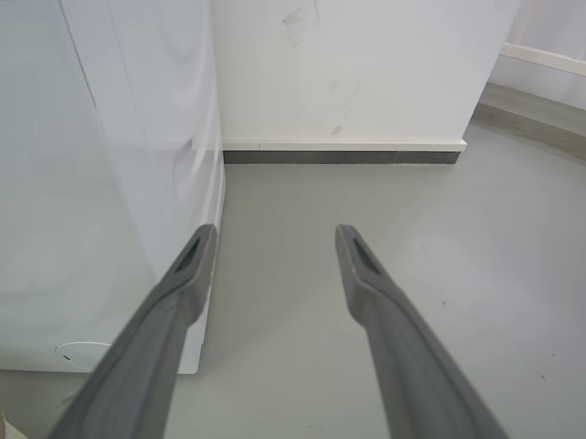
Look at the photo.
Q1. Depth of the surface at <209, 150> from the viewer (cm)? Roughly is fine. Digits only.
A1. 54

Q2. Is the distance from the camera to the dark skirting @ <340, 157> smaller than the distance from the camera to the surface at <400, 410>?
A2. No.

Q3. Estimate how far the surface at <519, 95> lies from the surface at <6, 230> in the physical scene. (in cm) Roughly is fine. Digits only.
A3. 161

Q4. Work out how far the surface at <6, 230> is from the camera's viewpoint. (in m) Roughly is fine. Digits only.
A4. 0.20

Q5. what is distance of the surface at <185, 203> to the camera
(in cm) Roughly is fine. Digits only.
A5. 36

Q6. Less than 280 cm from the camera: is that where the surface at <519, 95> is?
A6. Yes.

